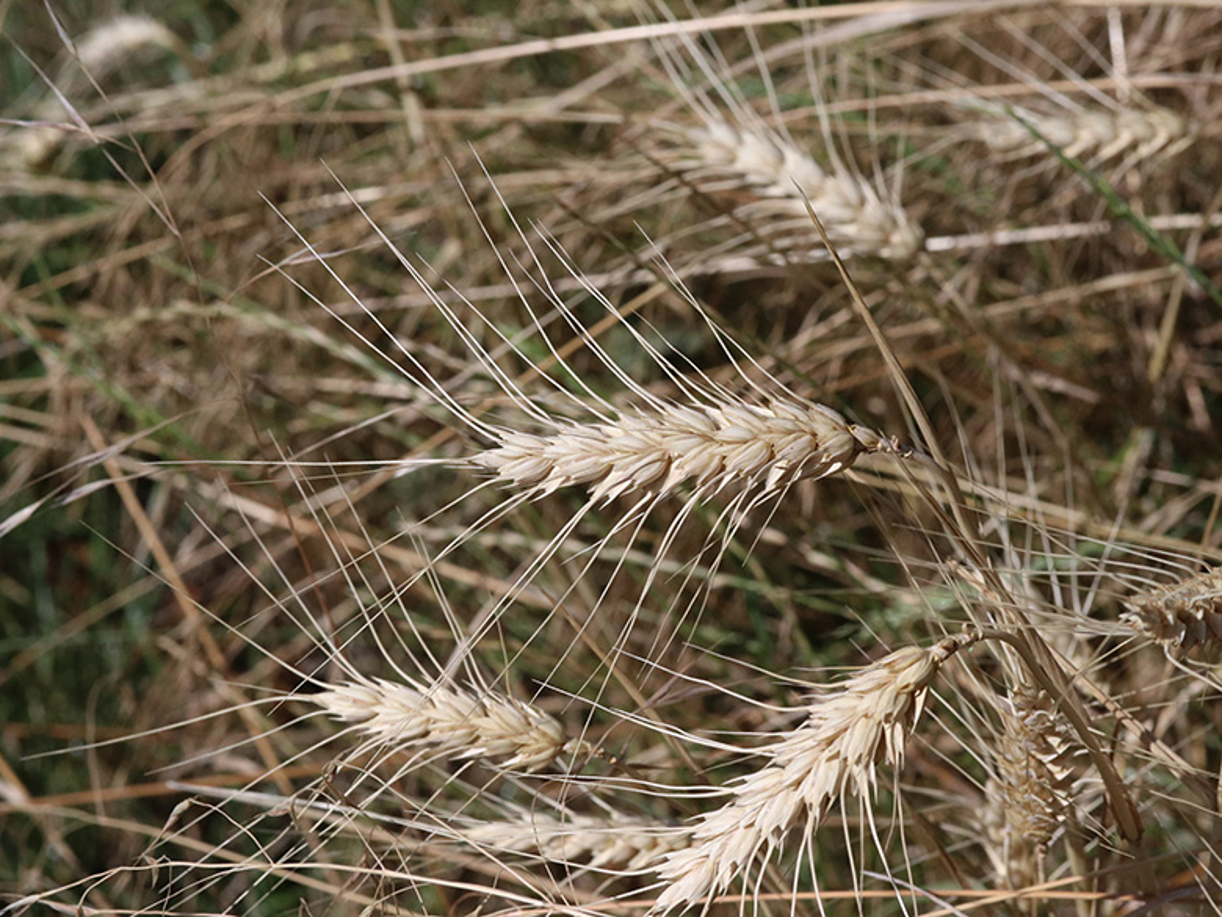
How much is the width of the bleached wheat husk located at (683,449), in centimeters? 1.6 centimeters
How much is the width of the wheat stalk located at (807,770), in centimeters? 1.5 centimeters
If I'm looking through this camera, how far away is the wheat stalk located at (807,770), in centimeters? 33.2 centimeters
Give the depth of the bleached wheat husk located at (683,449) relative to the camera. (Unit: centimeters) 33.3 centimeters
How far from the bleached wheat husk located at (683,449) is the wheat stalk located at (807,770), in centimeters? 6.8 centimeters
